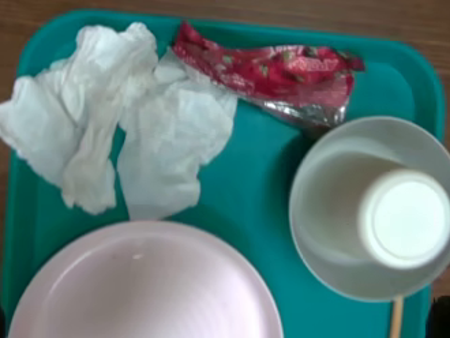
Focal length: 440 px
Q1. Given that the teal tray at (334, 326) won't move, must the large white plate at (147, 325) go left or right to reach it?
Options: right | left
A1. right

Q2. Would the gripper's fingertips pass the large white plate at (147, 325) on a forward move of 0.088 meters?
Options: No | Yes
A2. No

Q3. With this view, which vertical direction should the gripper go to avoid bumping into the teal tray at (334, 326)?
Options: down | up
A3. up

